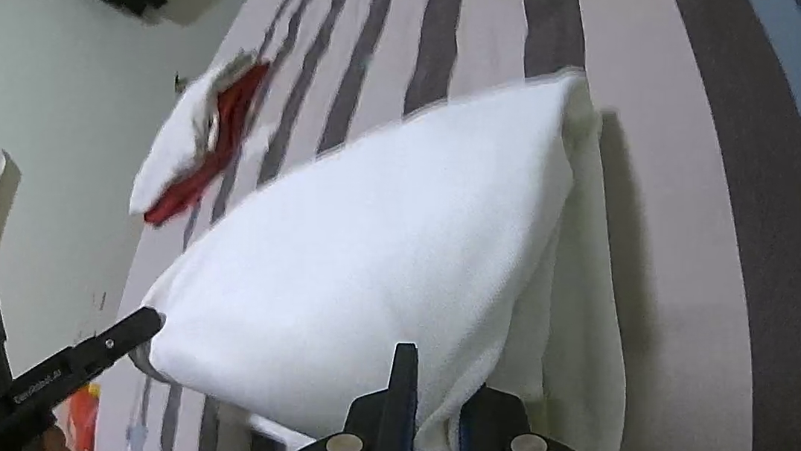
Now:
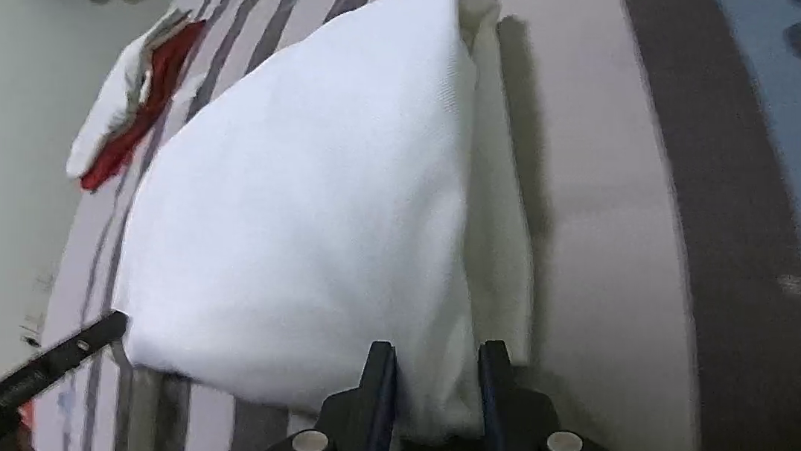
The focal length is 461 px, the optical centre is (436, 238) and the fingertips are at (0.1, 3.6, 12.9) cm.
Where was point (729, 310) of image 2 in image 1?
[784, 429]
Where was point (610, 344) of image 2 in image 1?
out of view
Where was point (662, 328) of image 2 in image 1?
[732, 445]
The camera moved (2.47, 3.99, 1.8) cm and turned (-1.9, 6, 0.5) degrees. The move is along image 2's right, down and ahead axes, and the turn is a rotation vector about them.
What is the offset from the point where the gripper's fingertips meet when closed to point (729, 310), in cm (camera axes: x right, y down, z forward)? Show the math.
Same point in image 1: (784, 429)
Lens distortion: too large to triangulate
Estimated depth ~ 11.4 cm
Right of the camera ~ 8.5 cm
Down from the camera ~ 2.1 cm
From the fingertips = (right, down, depth) - fingertips = (8.5, 2.1, 11.4) - (0.1, 3.6, 12.9) = (8.4, -1.5, -1.5) cm
Would the fingertips close on that exact spot? no
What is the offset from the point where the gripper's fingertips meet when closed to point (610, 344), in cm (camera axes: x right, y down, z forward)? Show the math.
Same point in image 1: out of view, so can't triangulate
Estimated depth ~ 13.1 cm
Right of the camera ~ 5.3 cm
Down from the camera ~ 3.2 cm
From the fingertips = (right, down, depth) - fingertips = (5.3, 3.2, 13.1) - (0.1, 3.6, 12.9) = (5.2, -0.4, 0.2) cm
Would the fingertips close on that exact spot? no
